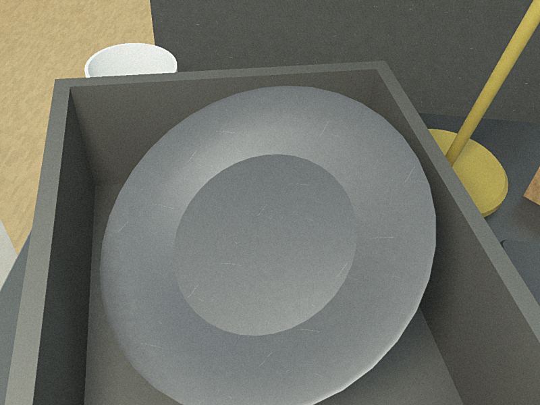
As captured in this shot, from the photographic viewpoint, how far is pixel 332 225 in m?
0.339

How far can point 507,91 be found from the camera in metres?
0.944

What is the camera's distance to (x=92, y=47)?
7.628 ft

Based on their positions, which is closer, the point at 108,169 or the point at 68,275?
the point at 68,275

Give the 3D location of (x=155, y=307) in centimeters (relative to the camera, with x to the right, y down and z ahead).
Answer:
(-7.5, 6.8, 34.6)

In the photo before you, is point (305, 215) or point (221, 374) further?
point (305, 215)

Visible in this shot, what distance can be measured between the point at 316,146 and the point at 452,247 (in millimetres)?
126

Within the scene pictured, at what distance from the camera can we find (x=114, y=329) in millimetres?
338

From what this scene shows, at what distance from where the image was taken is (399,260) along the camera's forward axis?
0.306 metres

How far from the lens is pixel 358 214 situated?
336 mm

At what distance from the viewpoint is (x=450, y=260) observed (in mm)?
392

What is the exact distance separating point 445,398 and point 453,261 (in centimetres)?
10.4

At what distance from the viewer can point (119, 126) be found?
486 millimetres

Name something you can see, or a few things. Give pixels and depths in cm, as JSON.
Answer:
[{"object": "plate", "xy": [268, 249], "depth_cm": 34.6}]

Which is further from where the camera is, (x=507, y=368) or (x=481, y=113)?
(x=481, y=113)

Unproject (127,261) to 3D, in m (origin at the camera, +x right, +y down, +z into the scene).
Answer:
(-0.098, 0.040, 0.363)

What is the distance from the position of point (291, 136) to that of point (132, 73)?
293 millimetres

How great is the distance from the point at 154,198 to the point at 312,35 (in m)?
0.603
